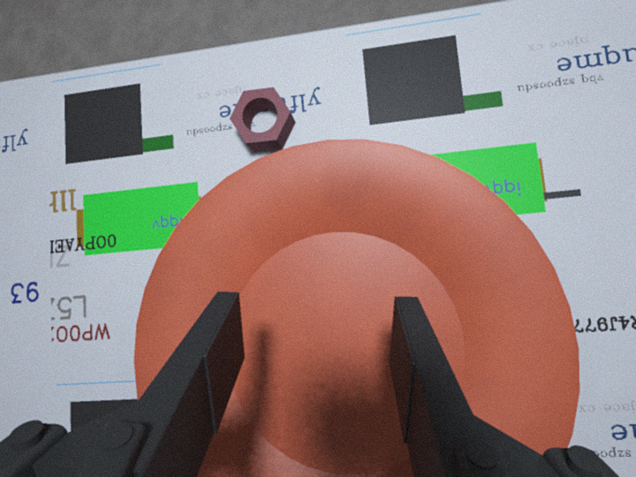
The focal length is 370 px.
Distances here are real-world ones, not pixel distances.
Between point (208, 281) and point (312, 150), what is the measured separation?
0.08 meters

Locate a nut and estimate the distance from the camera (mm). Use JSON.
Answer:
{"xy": [255, 106], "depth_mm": 183}

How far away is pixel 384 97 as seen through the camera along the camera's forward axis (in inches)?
7.17

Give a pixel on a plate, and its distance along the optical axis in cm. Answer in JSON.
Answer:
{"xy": [333, 306], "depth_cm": 17.3}

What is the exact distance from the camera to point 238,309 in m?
0.11

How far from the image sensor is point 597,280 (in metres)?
0.16

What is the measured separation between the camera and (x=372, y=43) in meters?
0.18

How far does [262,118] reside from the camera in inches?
7.45

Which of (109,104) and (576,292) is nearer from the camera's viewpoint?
(576,292)

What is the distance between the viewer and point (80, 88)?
204 millimetres

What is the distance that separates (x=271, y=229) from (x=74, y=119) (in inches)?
5.09

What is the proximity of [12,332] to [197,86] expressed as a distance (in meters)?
0.16

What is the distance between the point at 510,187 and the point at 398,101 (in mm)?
66

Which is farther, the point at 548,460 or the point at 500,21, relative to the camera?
the point at 500,21

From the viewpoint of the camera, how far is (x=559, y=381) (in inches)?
5.89

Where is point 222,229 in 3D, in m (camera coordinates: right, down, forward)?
(-0.045, -0.004, 0.175)

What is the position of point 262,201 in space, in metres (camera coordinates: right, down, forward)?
(-0.026, -0.017, 0.174)

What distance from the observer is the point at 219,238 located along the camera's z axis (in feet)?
0.57

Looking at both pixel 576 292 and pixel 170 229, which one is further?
pixel 170 229
